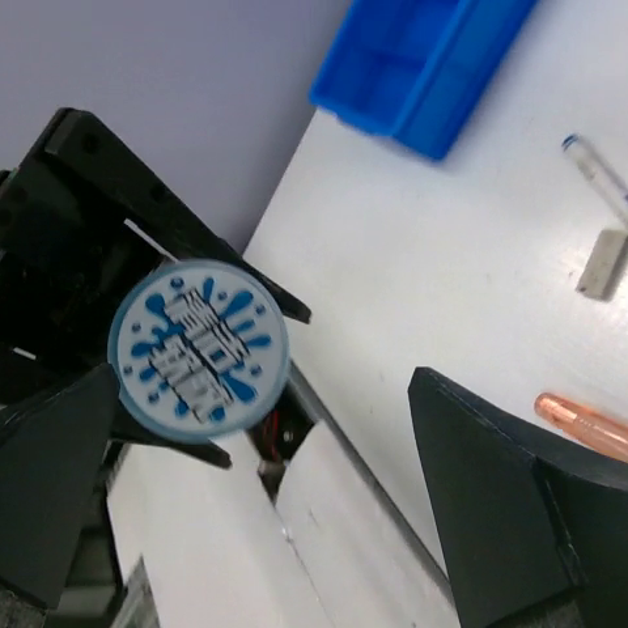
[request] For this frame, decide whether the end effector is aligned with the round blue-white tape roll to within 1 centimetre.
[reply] No
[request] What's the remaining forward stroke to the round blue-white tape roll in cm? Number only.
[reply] 2.4
